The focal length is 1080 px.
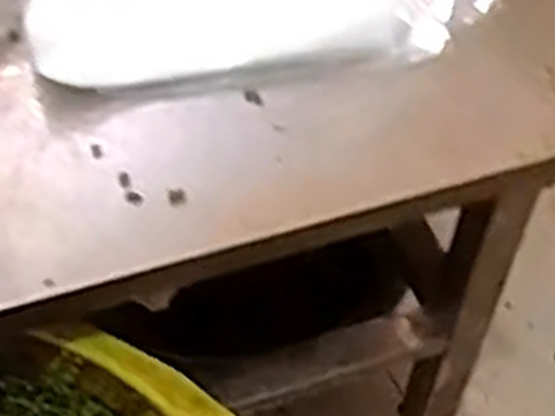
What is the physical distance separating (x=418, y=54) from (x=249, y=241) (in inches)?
7.80

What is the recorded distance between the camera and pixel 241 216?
2.228 ft

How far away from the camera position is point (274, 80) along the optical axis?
0.74 metres

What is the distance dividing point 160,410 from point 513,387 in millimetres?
578

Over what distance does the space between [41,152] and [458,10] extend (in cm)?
31.8

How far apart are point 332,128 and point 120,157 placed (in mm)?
143

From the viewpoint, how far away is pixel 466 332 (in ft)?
2.96

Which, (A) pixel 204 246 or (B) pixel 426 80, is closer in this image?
(A) pixel 204 246

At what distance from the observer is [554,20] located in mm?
1479

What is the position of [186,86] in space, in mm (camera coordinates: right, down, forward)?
(-61, -82, 730)

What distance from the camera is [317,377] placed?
34.17 inches

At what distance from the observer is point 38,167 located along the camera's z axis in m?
0.68

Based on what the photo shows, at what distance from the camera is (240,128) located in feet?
2.33

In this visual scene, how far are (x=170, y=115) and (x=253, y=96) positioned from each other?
5.8 centimetres

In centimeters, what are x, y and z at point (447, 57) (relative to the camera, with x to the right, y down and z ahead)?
(12.2, -10.8, 76.8)

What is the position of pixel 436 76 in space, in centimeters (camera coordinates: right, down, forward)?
(11.2, -9.3, 76.1)

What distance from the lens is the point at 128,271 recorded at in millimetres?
648

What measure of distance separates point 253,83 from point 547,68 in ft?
2.54

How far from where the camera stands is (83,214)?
658mm
